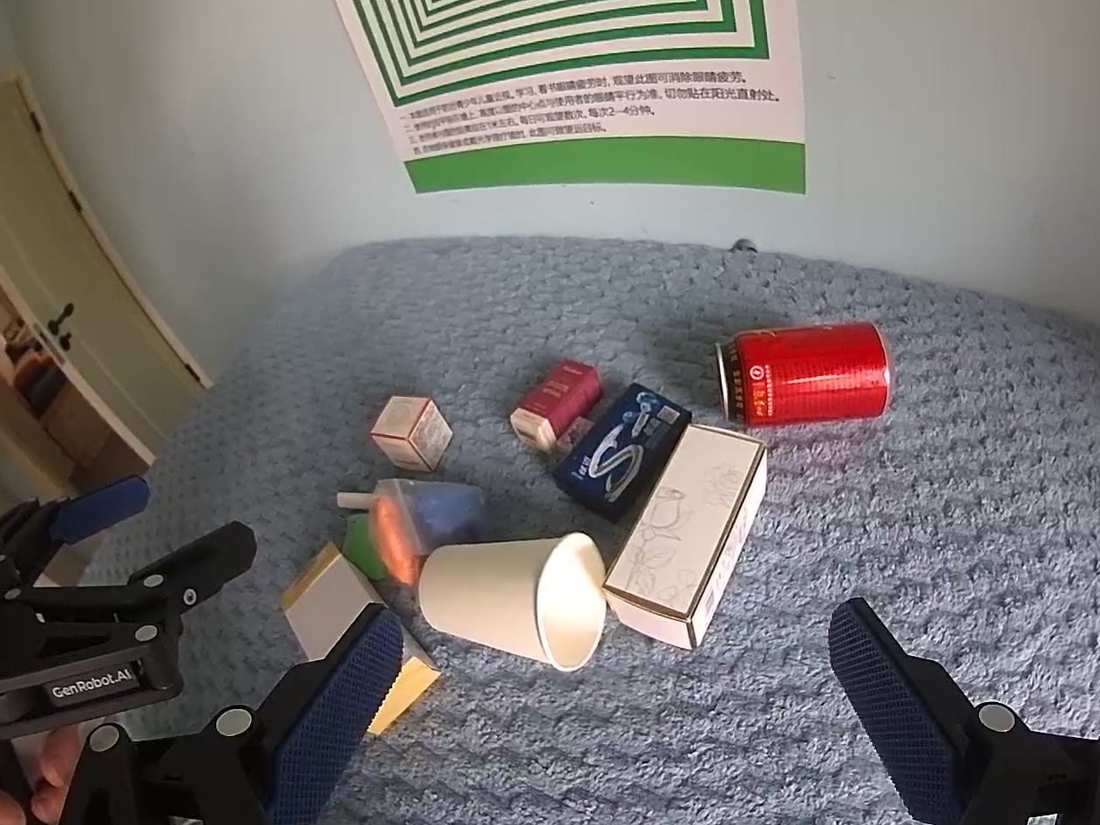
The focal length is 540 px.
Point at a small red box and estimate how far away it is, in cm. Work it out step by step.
Pixel: (556, 402)
Edges: (524, 437), (592, 366)
Apparent span = sqrt((592 - 524)**2 + (437 - 366)**2) = 98 px
True span ~ 7.3 cm
Depth = focal length * true span / apparent span = 540 * 7.3 / 98 = 40.2 cm
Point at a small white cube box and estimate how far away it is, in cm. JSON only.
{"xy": [411, 432], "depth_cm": 36.6}
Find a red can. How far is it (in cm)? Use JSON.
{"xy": [808, 372], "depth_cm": 30.8}
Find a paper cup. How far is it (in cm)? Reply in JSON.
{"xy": [520, 598], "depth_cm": 24.3}
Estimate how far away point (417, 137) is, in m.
0.538
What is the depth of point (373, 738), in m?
0.271
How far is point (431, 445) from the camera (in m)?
0.388
